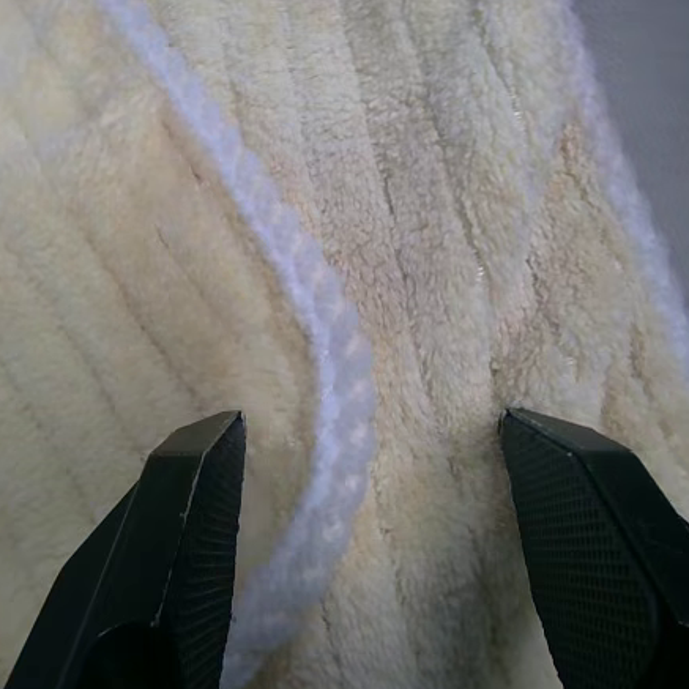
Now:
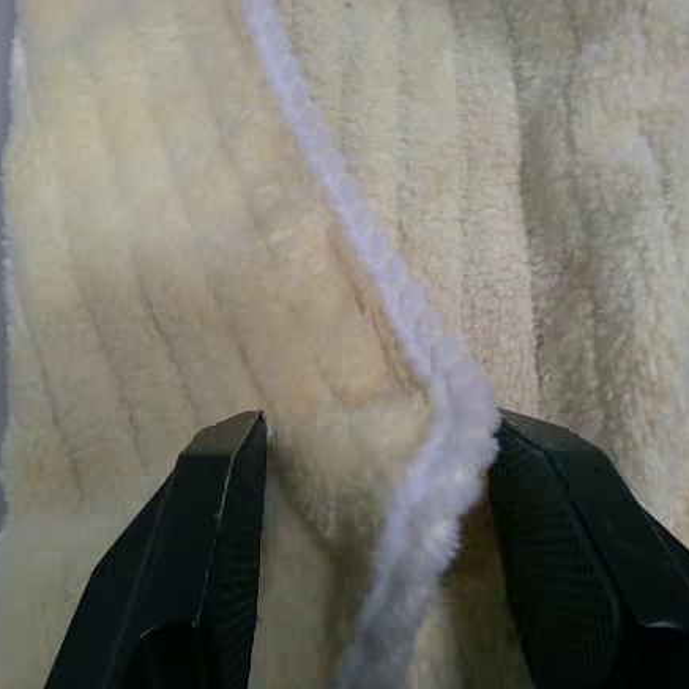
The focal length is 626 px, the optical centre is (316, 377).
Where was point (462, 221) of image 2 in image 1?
[292, 70]
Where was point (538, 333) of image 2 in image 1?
[383, 164]
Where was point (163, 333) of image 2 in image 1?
[23, 248]
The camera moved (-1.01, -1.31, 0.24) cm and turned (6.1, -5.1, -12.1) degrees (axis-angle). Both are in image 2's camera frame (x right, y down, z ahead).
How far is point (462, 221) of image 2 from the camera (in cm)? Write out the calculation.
Match in image 1: (292, 70)
Lens distortion: small
With the camera's turn undone = (292, 70) rotated by (-6.1, 5.1, 12.1) degrees = (403, 155)
Parallax in y = 155 - 221 = -66 px
Pixels from centre = 155 - 377 = -222 px
Depth = (focal length × move down - pixels from centre × move ahead) / parallax = (626 × (-1.31) - (-222) × 0.24) / (-66) = (-820.06 - (-53.28)) / (-66) = -766.78 / (-66) = 11.6 cm
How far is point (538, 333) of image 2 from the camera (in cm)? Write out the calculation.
Match in image 1: (383, 164)
Lens distortion: small
With the camera's turn undone = (383, 164) rotated by (-6.1, 5.1, 12.1) degrees = (473, 257)
Parallax in y = 257 - 333 = -76 px
Pixels from centre = 257 - 377 = -120 px
Depth = (focal length × move down - pixels from centre × move ahead) / parallax = (626 × (-1.31) - (-120) × 0.24) / (-76) = (-820.06 - (-28.8)) / (-76) = -791.26 / (-76) = 10.4 cm
